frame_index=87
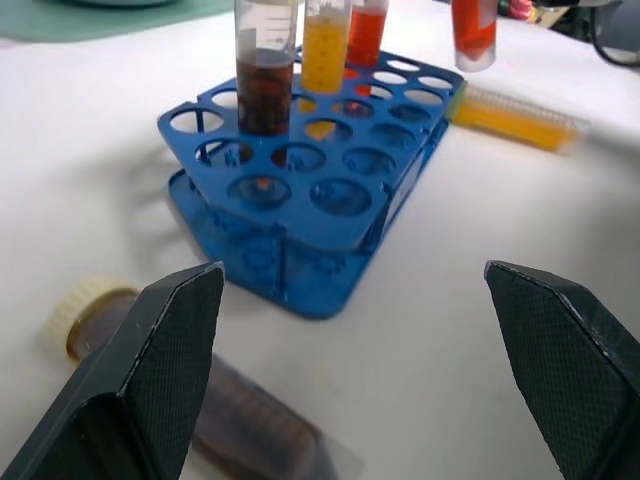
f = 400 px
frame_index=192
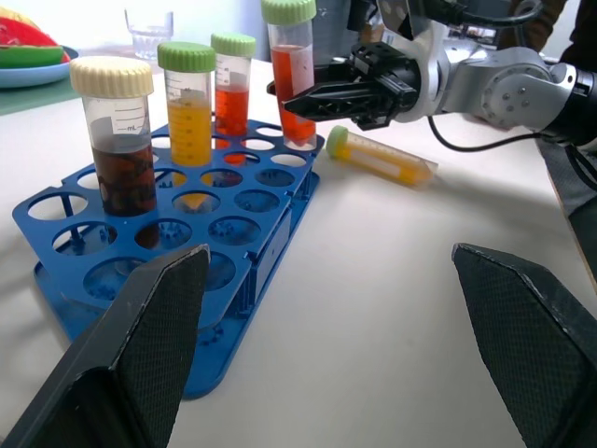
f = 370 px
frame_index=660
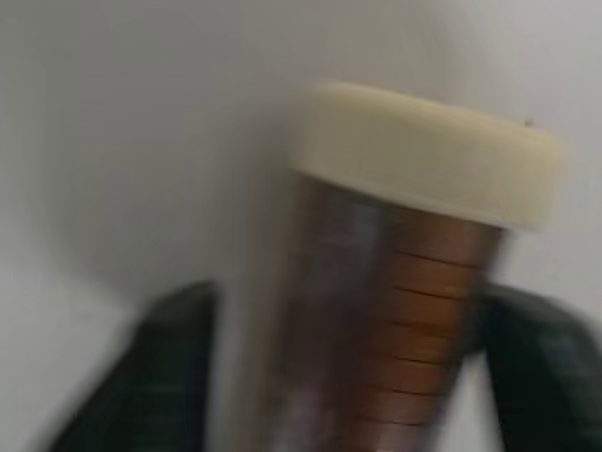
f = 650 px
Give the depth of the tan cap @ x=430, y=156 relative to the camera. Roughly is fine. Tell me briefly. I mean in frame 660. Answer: Somewhere near 0.08m.
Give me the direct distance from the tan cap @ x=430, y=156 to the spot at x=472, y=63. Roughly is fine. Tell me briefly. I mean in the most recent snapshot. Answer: Approximately 0.04m.
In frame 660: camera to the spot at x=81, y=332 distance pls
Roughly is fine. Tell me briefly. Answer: 0.11m.
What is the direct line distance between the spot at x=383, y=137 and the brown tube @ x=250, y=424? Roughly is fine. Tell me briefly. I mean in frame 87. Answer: Close to 0.17m.
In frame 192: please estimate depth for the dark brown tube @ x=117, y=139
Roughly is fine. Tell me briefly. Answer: Roughly 0.18m.
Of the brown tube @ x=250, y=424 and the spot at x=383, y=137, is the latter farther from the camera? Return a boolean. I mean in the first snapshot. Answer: True
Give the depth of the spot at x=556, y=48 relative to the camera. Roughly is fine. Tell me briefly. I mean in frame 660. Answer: Approximately 0.11m.
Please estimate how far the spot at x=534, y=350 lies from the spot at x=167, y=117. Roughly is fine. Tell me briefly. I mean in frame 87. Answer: Around 0.21m.
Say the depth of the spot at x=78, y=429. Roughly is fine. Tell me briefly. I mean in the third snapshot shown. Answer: Maybe 0.07m.
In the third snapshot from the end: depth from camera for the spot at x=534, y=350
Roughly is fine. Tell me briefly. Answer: Approximately 0.08m.
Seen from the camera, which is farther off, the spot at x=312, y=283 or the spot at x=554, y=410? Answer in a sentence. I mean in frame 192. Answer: The spot at x=312, y=283 is the more distant one.
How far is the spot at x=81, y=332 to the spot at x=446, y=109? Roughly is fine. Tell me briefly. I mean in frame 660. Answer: roughly 0.07m
